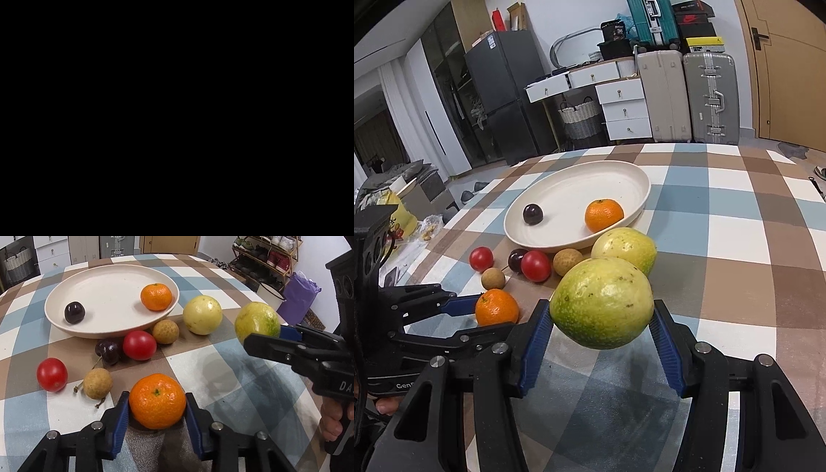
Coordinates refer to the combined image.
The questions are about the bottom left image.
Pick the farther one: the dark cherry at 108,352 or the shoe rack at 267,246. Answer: Looks like the shoe rack.
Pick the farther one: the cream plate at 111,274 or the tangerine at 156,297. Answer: Looks like the cream plate.
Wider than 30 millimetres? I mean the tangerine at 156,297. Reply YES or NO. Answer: YES.
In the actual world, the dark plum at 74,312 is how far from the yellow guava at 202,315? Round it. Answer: 0.16 metres or so.
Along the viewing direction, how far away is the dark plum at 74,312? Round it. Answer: Roughly 0.17 metres from the viewpoint.
